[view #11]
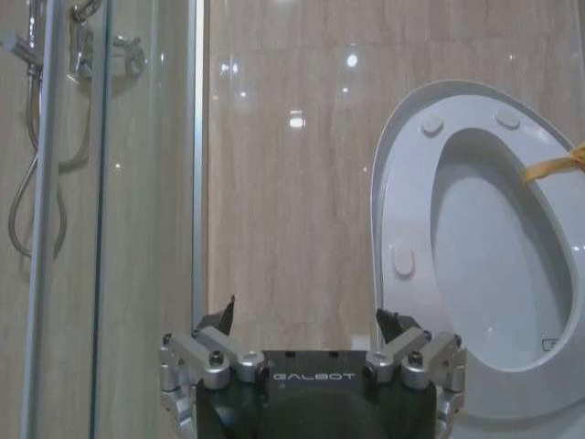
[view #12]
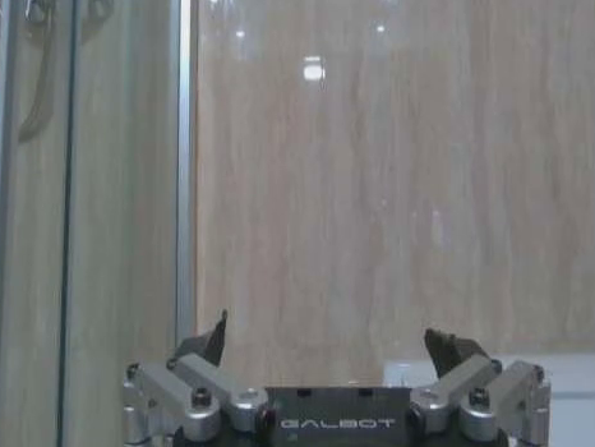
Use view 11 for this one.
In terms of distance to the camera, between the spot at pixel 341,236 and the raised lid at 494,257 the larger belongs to the spot at pixel 341,236.
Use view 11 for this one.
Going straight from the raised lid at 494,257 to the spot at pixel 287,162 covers 21 inches.
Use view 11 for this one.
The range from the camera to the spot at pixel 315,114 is 34 inches.
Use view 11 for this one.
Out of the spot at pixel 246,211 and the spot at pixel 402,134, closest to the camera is the spot at pixel 402,134.
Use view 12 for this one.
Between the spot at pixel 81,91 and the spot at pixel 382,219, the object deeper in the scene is the spot at pixel 382,219.
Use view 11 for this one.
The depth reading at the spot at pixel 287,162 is 33 inches.
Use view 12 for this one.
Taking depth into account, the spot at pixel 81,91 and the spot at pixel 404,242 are 24 inches apart.
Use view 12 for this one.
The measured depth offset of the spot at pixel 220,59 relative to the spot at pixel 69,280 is 18 inches.
